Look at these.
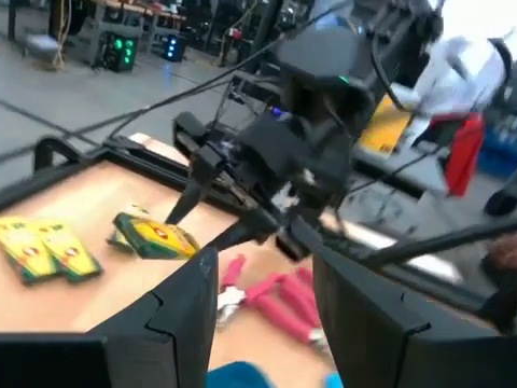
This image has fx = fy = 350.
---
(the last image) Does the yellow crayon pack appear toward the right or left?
Left
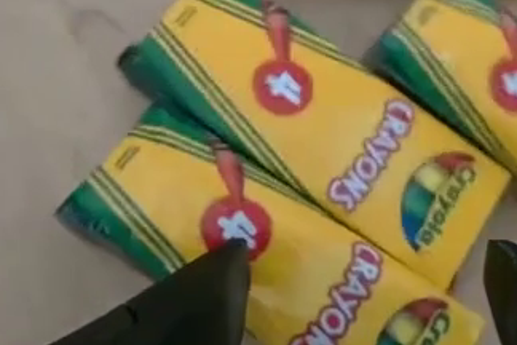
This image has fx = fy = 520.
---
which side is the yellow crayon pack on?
Right
